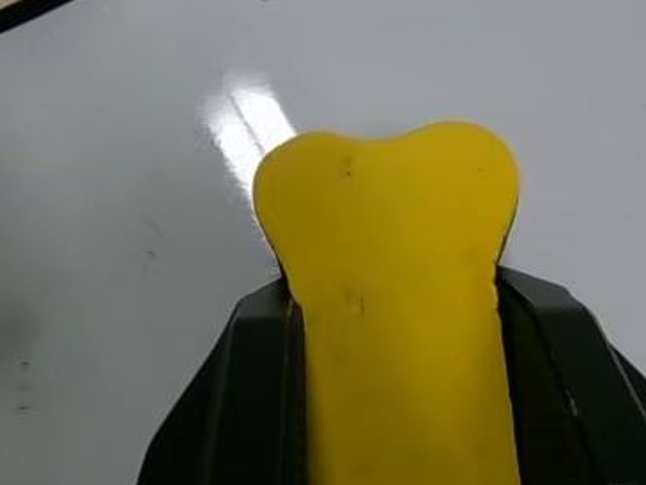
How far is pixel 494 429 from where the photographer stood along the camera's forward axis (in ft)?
0.263

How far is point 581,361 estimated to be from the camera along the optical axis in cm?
7.4

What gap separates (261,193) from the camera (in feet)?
0.308

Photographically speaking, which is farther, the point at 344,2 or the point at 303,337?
the point at 344,2

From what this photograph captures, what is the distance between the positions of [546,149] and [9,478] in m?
0.096

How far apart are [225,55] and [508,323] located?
2.66 inches

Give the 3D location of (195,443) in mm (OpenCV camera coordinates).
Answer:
(-12, 20, 69)

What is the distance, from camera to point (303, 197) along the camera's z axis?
0.093 metres

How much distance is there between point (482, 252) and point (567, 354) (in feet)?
0.061

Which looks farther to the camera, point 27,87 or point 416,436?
point 27,87

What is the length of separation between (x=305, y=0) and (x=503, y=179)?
54 mm

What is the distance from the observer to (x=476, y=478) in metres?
0.078

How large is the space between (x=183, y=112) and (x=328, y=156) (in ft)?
0.114

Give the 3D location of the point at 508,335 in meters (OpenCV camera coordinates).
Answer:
(0.023, 0.012, 0.087)

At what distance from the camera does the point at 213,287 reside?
0.357ft

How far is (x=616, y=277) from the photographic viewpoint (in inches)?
4.21

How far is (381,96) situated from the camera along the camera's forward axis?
118mm

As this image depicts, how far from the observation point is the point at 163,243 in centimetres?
11.1

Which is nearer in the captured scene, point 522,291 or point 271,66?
point 522,291

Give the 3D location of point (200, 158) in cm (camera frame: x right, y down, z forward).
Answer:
(-2.0, -1.4, 11.5)
